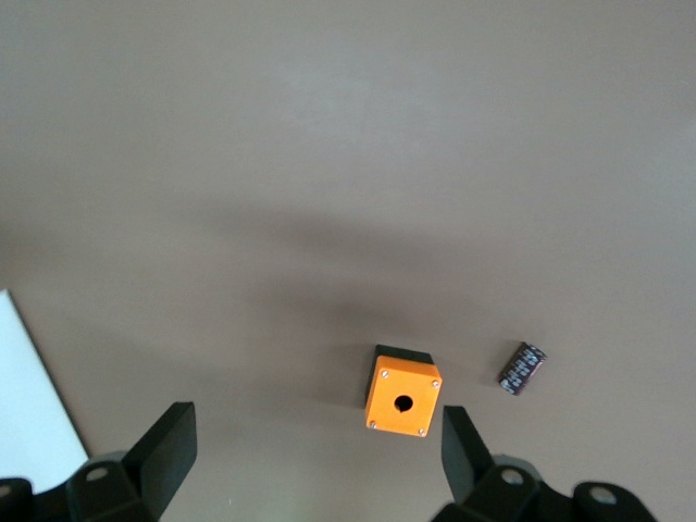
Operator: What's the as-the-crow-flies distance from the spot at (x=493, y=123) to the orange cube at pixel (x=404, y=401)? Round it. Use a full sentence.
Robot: The segment joining the spot at (x=493, y=123) and the orange cube at pixel (x=404, y=401) has a length of 33 cm.
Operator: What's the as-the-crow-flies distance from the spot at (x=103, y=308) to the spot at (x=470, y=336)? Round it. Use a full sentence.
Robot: The segment joining the spot at (x=103, y=308) and the spot at (x=470, y=336) has a length of 45 cm.
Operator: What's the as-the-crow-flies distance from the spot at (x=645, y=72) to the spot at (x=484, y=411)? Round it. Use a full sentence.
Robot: The segment joining the spot at (x=645, y=72) and the spot at (x=484, y=411) has a length of 44 cm.
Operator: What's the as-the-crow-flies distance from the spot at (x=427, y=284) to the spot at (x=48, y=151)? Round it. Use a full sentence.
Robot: The segment joining the spot at (x=427, y=284) and the spot at (x=48, y=151) has a length of 46 cm.
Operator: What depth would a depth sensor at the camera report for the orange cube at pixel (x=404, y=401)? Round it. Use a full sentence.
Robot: Measured from the camera, the orange cube at pixel (x=404, y=401) is 49 cm away.
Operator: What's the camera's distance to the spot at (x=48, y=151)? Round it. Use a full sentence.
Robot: The spot at (x=48, y=151) lies at roughly 46 cm from the camera.
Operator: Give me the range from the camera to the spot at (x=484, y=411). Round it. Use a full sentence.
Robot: The spot at (x=484, y=411) has a depth from the camera of 55 cm.
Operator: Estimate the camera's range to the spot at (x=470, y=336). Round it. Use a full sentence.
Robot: From the viewpoint of this photo, the spot at (x=470, y=336) is 52 cm away.
